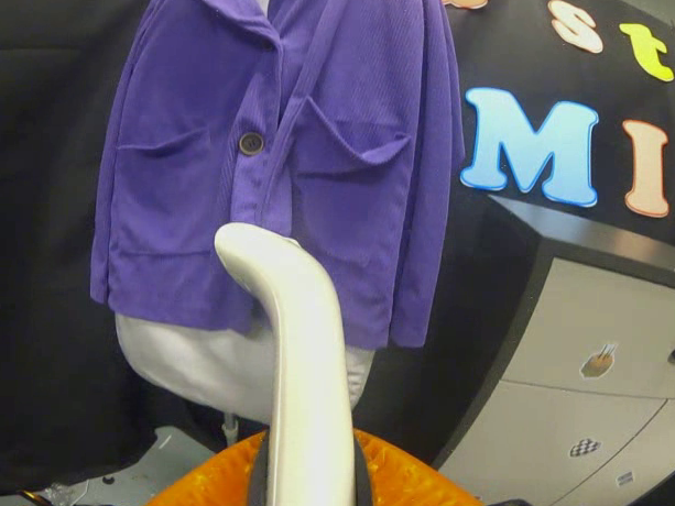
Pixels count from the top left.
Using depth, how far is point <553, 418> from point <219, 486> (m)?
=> 0.376
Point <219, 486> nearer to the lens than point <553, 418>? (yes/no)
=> yes
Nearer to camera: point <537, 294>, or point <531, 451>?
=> point <537, 294>
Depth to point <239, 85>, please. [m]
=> 0.295
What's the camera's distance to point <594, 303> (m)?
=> 0.265
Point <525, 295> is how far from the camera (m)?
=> 0.282
